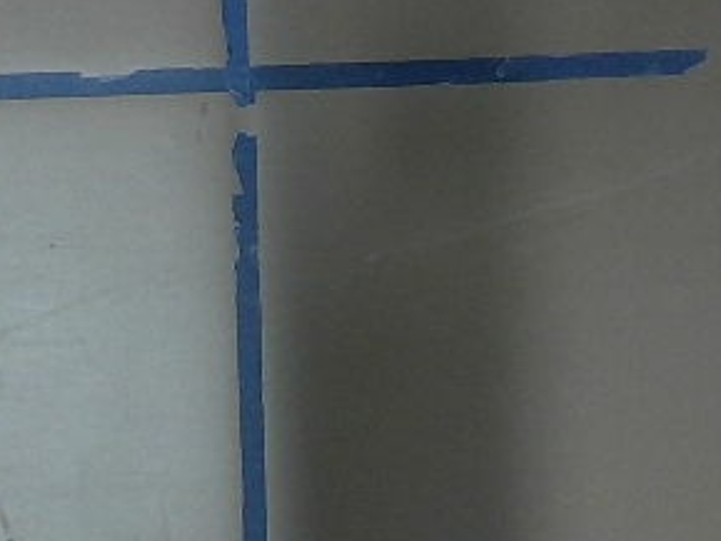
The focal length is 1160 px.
What is the depth value of the point at (455, 322)?
about 486 millimetres
How far away from the viewer does the point at (557, 46) sit?
about 465 millimetres
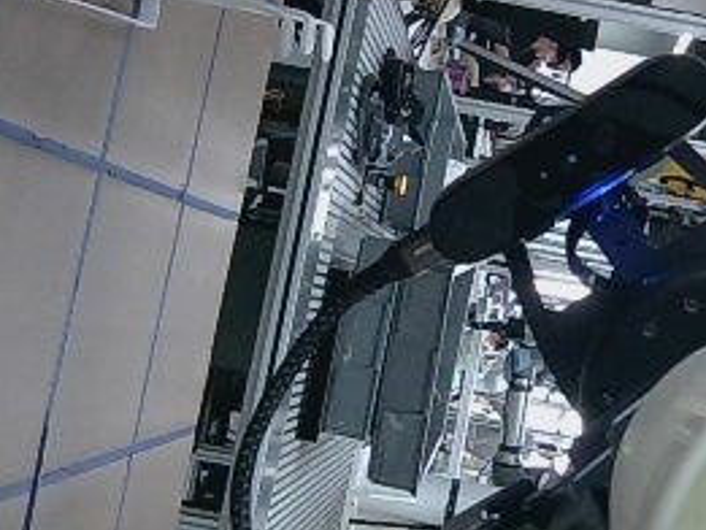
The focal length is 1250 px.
What is the depth value of the point at (12, 236)?
about 838 millimetres
How far away from the viewer does the point at (114, 428) sit?
about 1123 millimetres
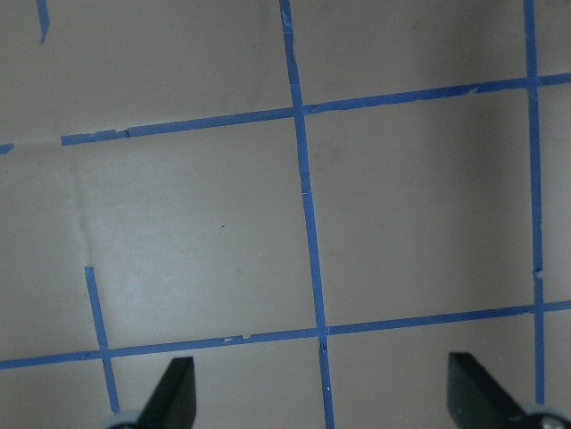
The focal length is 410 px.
What is the depth value of the point at (165, 382)?
about 126 millimetres
How far away from the viewer does the point at (343, 297) sit?
about 452 millimetres
